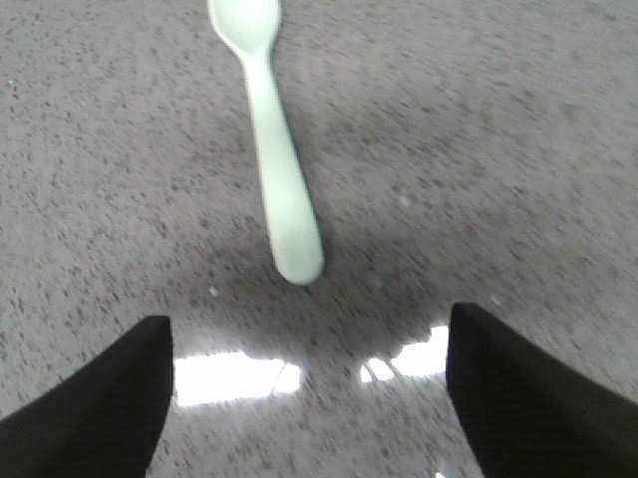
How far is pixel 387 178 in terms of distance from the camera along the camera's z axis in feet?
0.772

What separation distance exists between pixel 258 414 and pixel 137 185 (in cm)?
12.2

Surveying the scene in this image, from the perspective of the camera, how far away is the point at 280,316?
0.756 feet

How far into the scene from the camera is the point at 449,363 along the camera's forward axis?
4.43 inches

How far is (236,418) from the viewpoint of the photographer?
8.92 inches

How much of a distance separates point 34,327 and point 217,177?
0.111 m

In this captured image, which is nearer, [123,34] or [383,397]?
[383,397]

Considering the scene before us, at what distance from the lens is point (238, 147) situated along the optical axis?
0.785 ft

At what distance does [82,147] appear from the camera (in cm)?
24.3

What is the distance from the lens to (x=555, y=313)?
0.741 ft

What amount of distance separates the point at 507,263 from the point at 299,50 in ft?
0.467

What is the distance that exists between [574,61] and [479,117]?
0.053 meters

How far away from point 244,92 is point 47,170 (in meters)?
0.103

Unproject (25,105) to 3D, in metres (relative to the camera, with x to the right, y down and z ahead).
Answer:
(-0.139, -0.056, 0.246)

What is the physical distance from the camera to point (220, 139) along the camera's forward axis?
240 mm

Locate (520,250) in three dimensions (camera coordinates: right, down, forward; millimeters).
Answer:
(98, 15, 229)

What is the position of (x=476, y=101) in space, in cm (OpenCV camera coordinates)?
(8.1, -5.6, 23.8)

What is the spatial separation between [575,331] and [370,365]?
9.4 cm

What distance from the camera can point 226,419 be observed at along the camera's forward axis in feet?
0.744
